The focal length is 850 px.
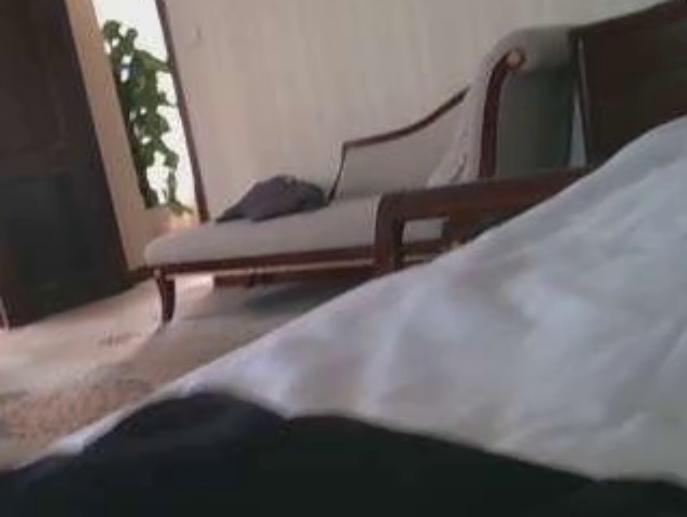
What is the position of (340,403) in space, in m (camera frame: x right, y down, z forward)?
(-0.002, 0.070, 0.411)

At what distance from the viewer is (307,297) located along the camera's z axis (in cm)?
381.0

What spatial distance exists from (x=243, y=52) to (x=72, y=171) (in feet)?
4.387

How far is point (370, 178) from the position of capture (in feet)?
12.714

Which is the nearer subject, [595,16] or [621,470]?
[621,470]

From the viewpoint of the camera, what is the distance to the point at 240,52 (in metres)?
4.261

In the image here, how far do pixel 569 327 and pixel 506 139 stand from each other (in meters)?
2.619

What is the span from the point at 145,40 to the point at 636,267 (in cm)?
479.9

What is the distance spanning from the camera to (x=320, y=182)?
13.718ft

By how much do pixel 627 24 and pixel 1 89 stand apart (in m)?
3.181

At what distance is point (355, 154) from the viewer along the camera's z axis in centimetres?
394.1

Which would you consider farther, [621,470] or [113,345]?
[113,345]

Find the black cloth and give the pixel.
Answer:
[338, 500]

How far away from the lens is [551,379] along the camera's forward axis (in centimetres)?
39.0

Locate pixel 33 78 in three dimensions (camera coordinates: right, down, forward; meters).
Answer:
(-1.751, -1.023, 4.708)

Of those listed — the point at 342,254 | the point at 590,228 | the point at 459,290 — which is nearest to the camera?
the point at 459,290

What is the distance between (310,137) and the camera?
163.64 inches

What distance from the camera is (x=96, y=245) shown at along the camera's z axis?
16.216 feet
